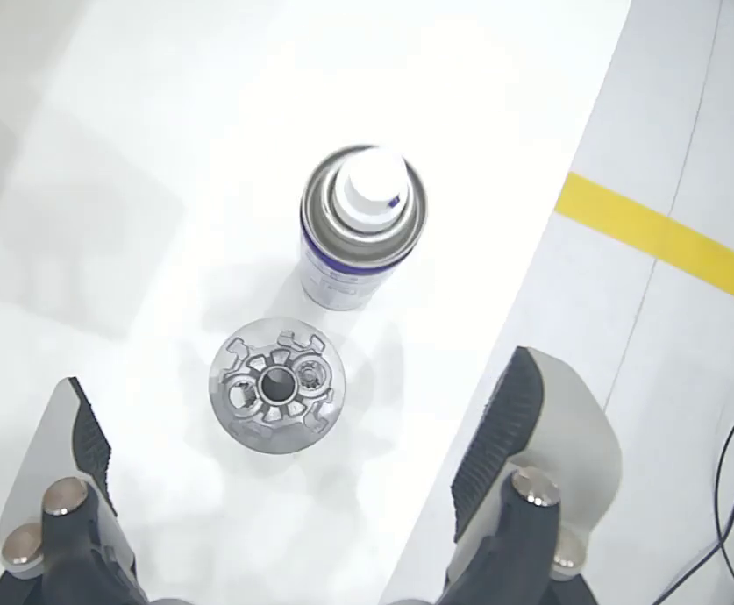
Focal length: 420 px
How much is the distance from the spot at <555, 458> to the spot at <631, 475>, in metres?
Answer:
0.993 m
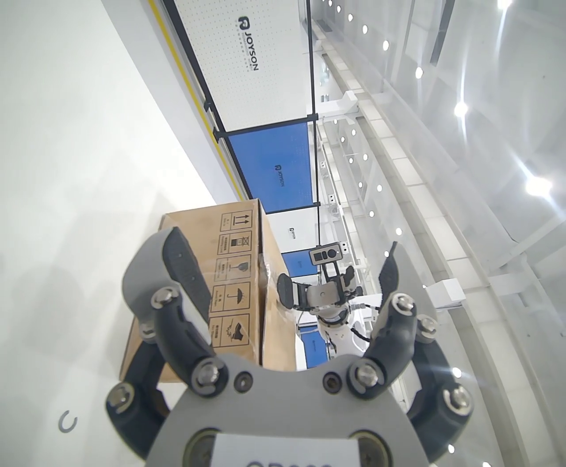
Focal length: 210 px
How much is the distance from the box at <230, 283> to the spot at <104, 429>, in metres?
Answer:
0.193 m
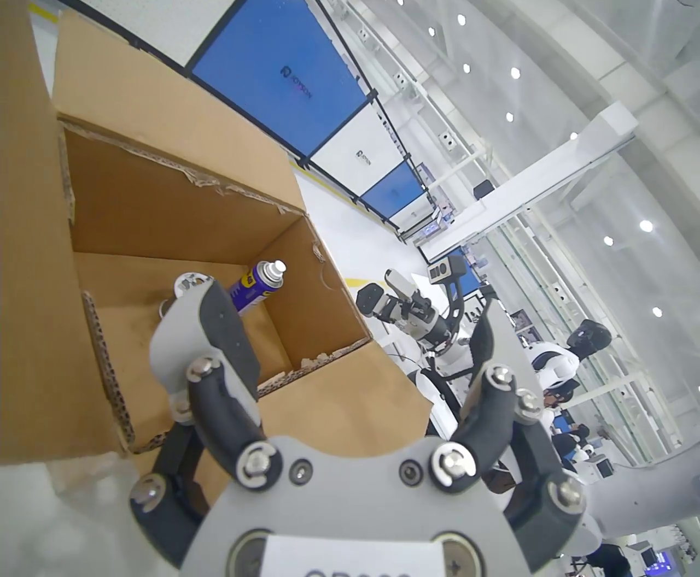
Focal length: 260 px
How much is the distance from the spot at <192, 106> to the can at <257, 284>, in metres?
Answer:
0.215 m
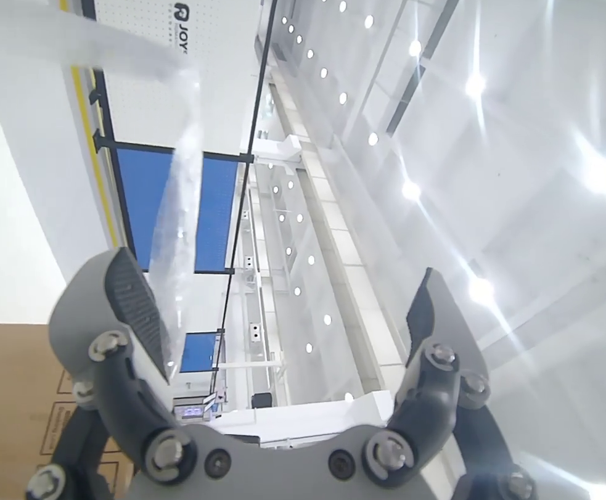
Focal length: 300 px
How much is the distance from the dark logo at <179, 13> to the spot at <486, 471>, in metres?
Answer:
2.317 m
